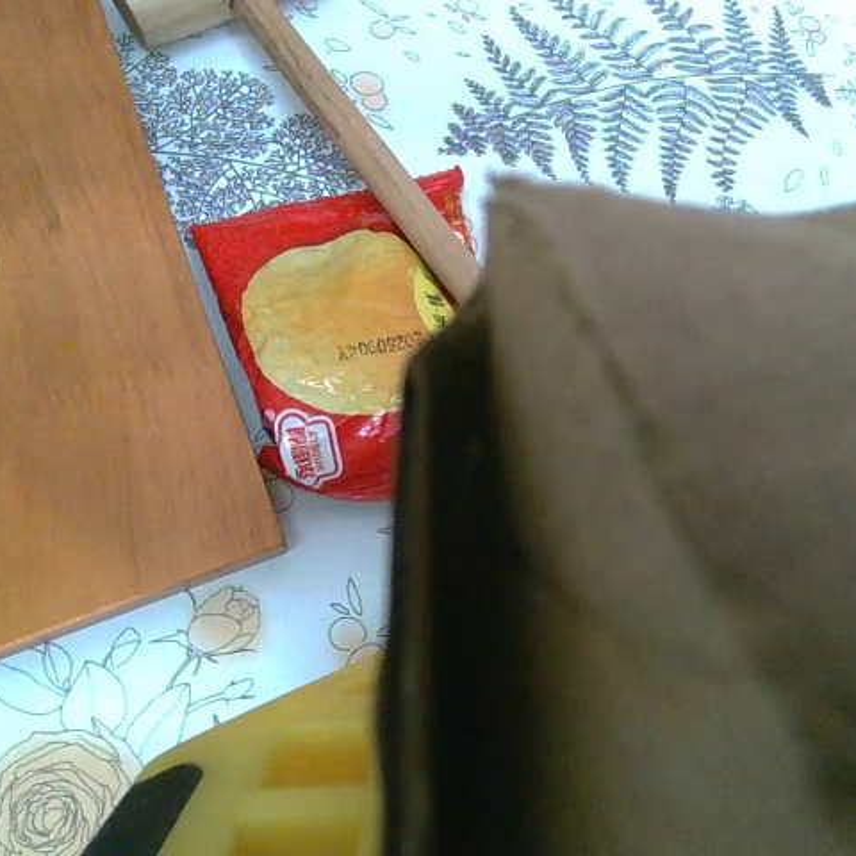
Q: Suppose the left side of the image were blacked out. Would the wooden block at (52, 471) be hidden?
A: yes
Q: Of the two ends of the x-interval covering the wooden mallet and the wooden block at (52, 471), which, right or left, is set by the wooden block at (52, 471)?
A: left
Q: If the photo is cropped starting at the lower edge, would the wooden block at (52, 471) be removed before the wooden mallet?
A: yes
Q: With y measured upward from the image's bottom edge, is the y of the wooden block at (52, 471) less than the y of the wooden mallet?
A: yes
